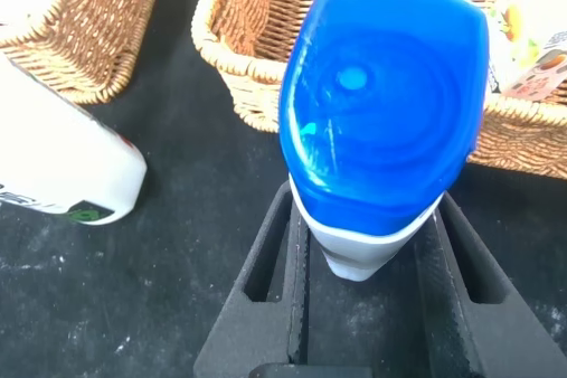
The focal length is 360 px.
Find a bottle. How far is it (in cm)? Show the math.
Location: (380, 123)
Edges: (280, 140), (475, 140)
Apparent span = 475 - 280 = 195 px
Physical span ≈ 3.1 cm
Distance from the camera = focal length * physical span / apparent span = 360 * 3.1 / 195 = 5.7 cm
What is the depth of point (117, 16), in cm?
23.3
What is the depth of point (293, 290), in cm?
8.3
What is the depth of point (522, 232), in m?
0.208
